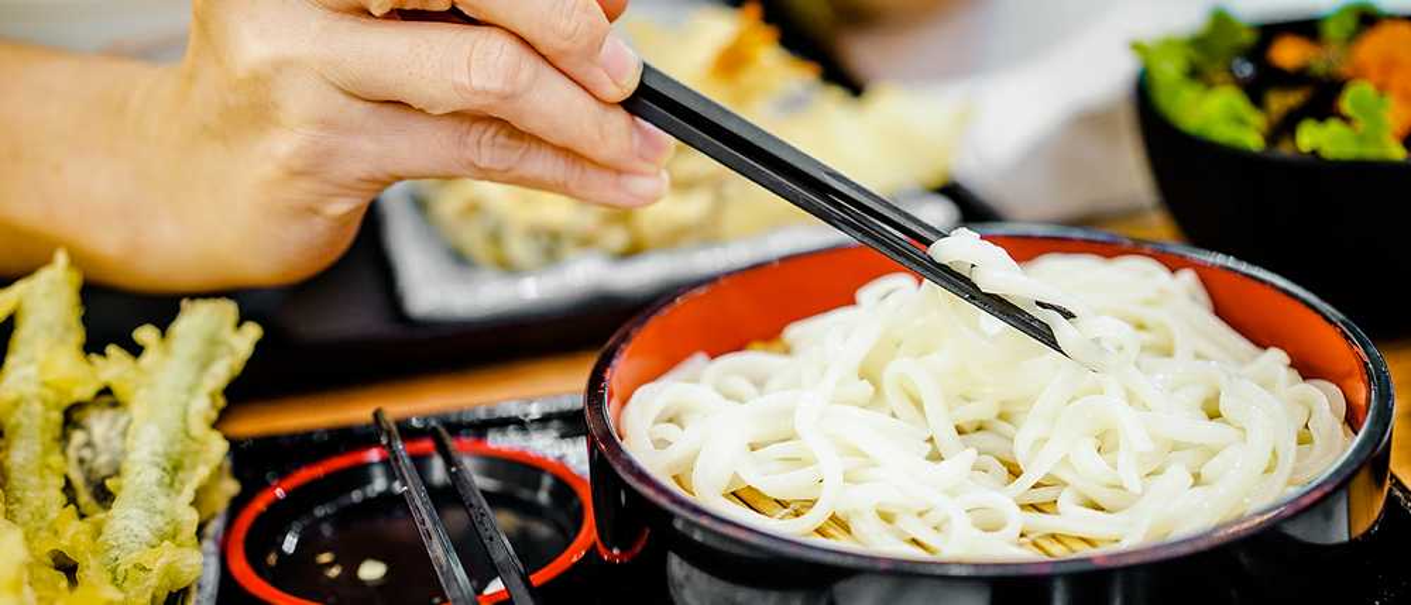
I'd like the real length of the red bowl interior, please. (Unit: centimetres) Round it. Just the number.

21

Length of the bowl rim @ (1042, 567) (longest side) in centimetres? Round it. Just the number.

19

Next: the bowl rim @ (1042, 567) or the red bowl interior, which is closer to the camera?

bowl rim

